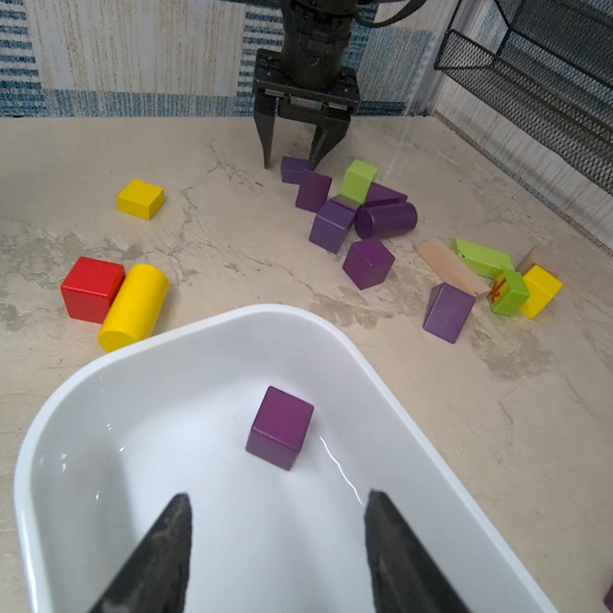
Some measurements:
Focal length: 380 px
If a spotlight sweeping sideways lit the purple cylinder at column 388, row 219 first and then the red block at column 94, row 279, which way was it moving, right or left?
left
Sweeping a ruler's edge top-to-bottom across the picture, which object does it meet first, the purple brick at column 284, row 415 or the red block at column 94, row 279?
the red block
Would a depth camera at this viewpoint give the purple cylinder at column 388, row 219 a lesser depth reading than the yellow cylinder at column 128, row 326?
no
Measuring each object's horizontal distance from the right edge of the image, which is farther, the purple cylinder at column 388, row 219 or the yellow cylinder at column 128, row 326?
the yellow cylinder
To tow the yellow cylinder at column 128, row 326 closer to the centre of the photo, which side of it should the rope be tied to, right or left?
right
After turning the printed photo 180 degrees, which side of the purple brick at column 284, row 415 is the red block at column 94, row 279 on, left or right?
right
